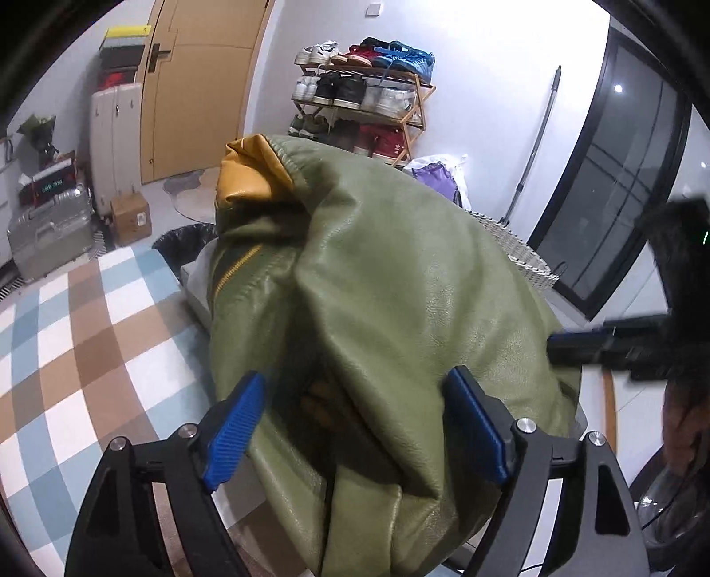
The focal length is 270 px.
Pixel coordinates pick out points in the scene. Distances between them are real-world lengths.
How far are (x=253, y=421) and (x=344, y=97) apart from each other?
122.1 cm

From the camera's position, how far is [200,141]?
1.527 m

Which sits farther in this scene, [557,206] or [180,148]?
[180,148]

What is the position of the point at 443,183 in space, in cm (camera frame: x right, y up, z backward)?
(32.0, 42.1, -88.7)

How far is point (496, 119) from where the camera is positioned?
81.5 cm

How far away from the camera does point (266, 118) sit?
68.05 inches

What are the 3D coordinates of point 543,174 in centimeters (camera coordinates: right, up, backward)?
(74.7, 49.7, -79.6)

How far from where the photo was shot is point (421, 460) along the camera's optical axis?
6.8 centimetres

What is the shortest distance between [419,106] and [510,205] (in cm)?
54.2

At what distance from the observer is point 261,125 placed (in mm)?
1787

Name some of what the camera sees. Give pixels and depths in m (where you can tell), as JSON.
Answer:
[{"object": "shoe rack", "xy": [364, 102], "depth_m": 0.872}, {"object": "black bin", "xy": [182, 240]}, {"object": "suitcase", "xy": [45, 231]}, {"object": "olive green leather jacket", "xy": [400, 275]}]

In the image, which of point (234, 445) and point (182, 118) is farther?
point (182, 118)

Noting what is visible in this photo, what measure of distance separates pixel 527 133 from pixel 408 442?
3.933 ft

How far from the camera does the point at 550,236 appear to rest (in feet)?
3.647

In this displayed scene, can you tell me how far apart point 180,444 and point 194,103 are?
2.151m

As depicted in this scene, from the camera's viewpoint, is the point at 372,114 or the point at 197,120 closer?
the point at 372,114

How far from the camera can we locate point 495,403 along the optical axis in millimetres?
74

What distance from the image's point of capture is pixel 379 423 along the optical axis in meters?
0.072
